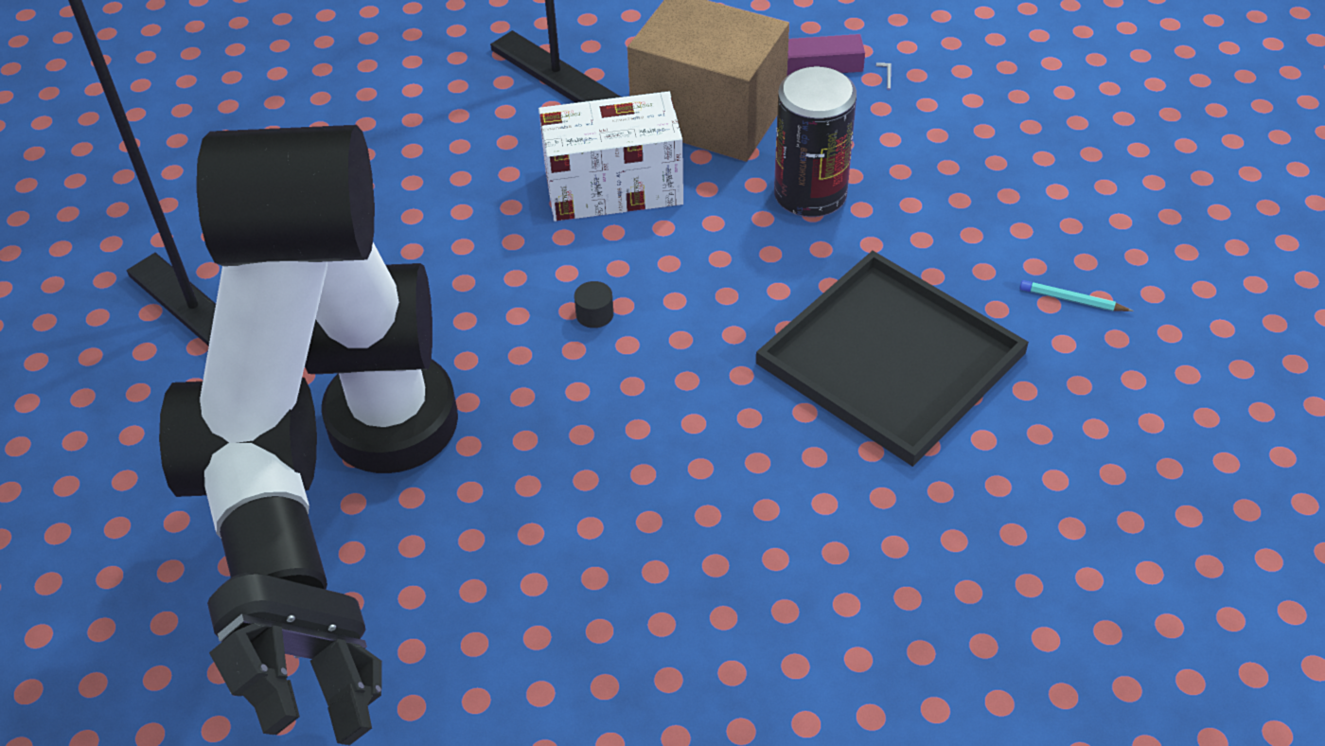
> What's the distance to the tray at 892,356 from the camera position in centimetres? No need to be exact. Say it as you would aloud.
One hundred twenty-three centimetres
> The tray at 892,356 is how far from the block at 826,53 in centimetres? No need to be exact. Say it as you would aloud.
Thirty-seven centimetres
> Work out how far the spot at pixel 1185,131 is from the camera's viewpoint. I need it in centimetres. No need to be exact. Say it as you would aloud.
One hundred forty centimetres
